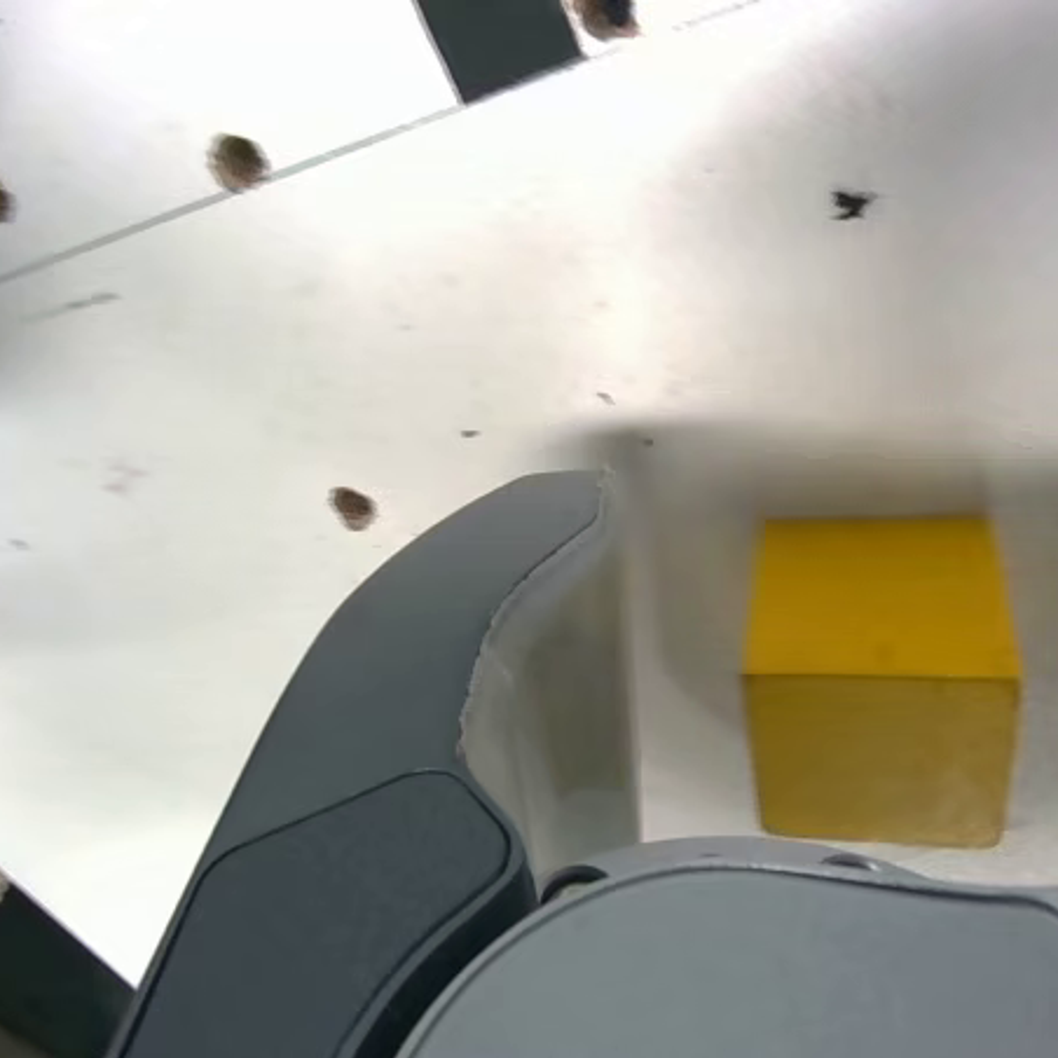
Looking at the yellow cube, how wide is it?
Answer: About 39 mm.
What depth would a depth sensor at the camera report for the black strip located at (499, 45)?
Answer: About 127 mm.
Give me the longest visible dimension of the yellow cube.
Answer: About 54 mm.
